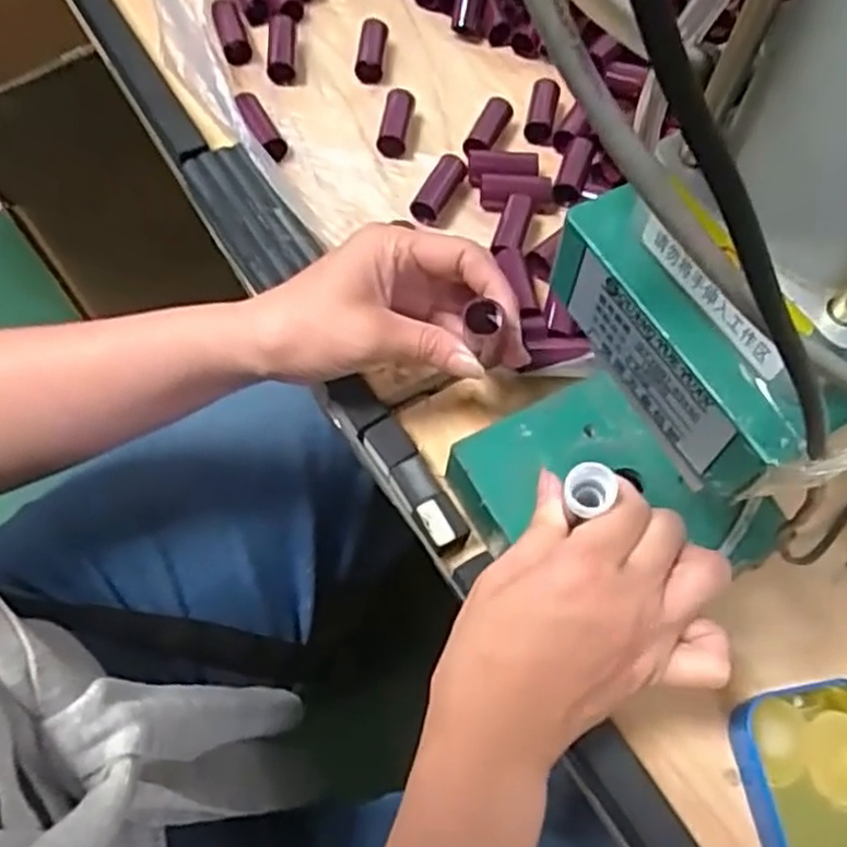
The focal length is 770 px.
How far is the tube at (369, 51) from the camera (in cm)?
54.9
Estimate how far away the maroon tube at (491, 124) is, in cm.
52.2
